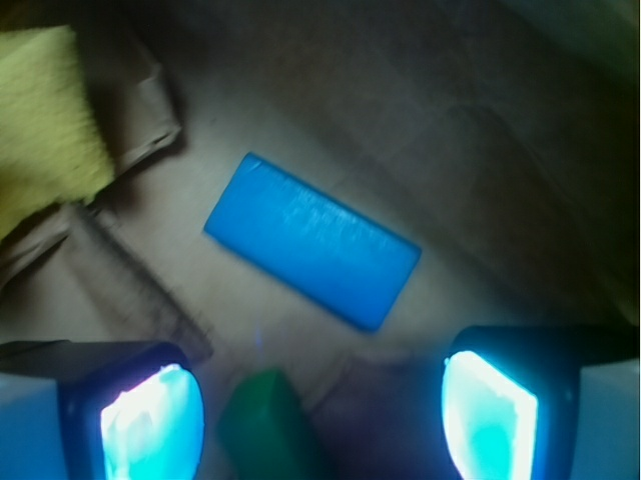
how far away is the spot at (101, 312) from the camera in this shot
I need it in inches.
The range from the camera to the spot at (101, 312) is 4.3 inches.
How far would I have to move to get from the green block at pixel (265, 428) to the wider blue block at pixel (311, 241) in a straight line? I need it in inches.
A string stretched from the green block at pixel (265, 428) to the wider blue block at pixel (311, 241) would measure 2.0 inches.
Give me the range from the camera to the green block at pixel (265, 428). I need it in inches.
The photo places the green block at pixel (265, 428) at a depth of 3.1 inches.
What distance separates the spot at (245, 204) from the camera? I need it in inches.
The spot at (245, 204) appears at a camera distance of 3.9 inches.
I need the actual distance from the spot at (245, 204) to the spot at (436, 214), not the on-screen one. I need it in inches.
The Euclidean distance from the spot at (245, 204) to the spot at (436, 214) measures 2.4 inches.
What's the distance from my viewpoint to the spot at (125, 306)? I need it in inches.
The estimated depth of the spot at (125, 306) from the camera is 4.0 inches.
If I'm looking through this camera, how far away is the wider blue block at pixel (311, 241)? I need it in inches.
As far as I can tell, the wider blue block at pixel (311, 241) is 3.9 inches from the camera.
